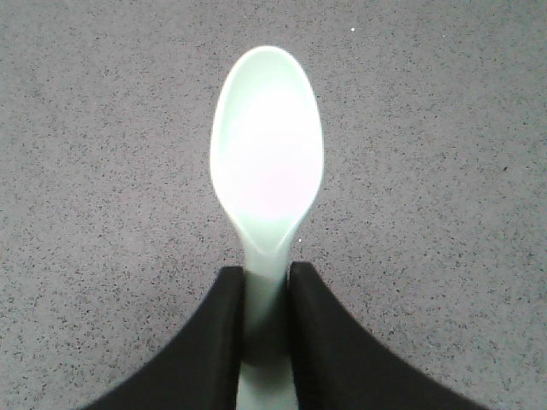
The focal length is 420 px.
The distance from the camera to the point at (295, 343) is 0.104 m.
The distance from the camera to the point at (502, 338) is 0.373 m.
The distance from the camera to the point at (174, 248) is 0.403 m.
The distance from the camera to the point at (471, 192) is 0.436 m.
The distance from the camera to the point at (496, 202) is 0.432 m.
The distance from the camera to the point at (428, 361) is 0.364 m.
